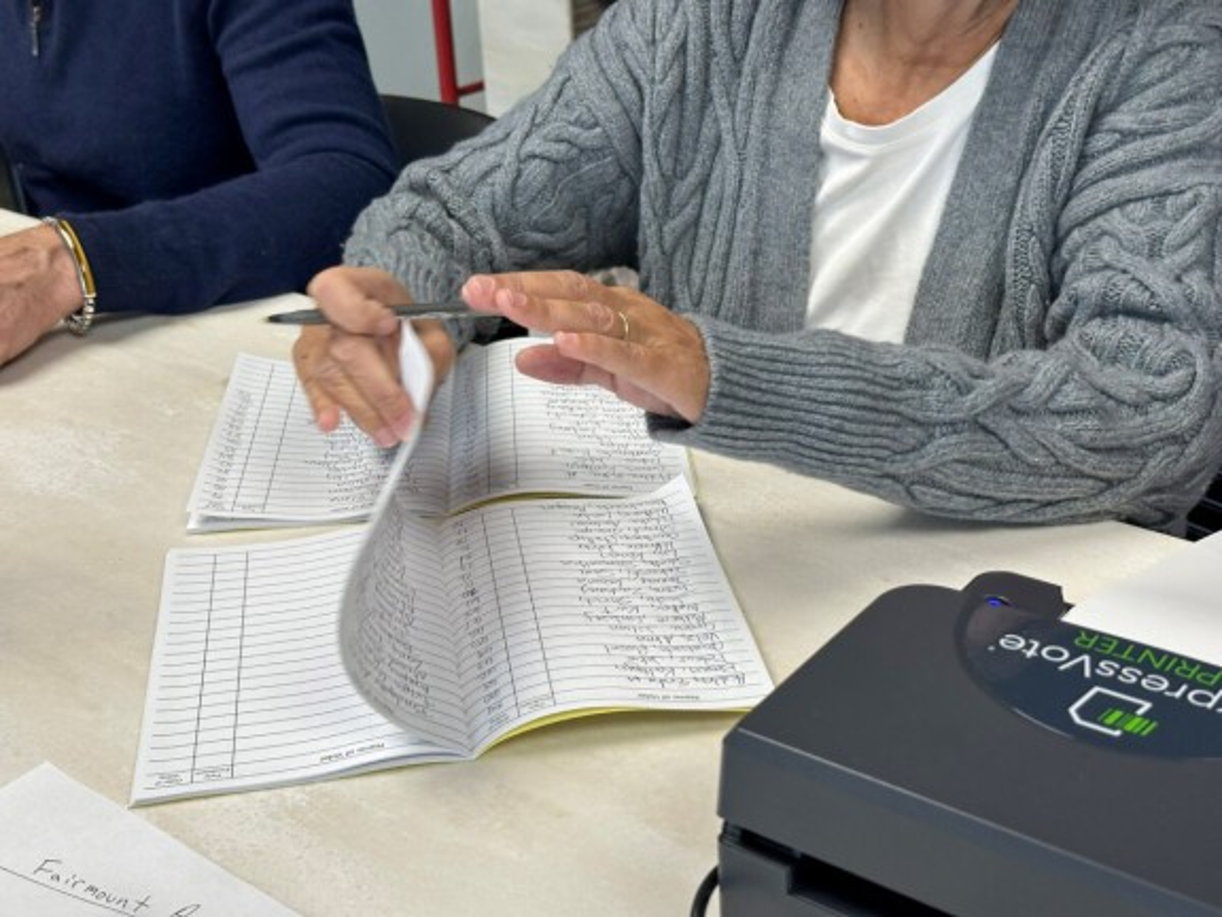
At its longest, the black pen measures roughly 0.4 feet.
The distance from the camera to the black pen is 4.3 feet.
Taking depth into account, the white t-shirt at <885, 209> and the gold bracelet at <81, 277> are 1.8 feet apart.
